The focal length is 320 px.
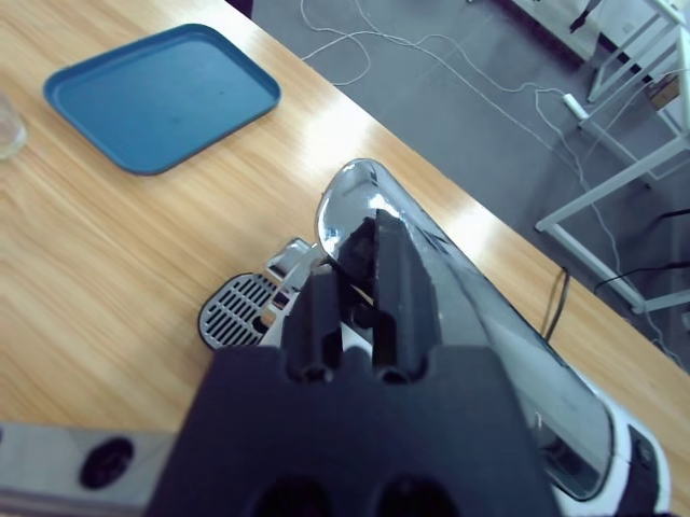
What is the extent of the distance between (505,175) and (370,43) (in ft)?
3.567

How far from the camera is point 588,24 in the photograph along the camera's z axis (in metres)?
3.014

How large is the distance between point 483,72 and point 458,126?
0.674 metres

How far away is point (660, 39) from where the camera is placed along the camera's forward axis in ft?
8.273

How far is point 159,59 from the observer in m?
0.398

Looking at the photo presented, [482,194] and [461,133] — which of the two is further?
[461,133]

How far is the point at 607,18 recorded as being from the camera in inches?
118.15

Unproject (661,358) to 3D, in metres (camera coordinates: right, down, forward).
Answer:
(0.500, 0.137, 0.509)

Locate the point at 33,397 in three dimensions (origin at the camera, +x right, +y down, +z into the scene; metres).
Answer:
(-0.252, 0.098, 0.243)

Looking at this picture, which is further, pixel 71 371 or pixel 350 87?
pixel 350 87

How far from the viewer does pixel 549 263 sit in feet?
1.650

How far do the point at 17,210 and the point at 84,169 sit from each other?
0.228 ft

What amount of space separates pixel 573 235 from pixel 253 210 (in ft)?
6.496

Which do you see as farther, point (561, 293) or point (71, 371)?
point (561, 293)

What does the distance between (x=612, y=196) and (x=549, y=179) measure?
0.594m

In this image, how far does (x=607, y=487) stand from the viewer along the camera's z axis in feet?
0.427

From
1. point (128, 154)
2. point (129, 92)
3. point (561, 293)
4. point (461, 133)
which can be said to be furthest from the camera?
point (461, 133)

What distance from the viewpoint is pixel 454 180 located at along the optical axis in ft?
5.370

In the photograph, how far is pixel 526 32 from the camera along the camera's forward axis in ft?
8.747

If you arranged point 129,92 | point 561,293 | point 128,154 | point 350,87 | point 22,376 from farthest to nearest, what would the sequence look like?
point 350,87 > point 561,293 > point 129,92 > point 128,154 > point 22,376

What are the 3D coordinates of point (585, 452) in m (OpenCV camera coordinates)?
(0.097, 0.075, 0.132)

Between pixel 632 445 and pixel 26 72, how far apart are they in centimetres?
60.8

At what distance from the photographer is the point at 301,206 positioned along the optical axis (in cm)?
39.0
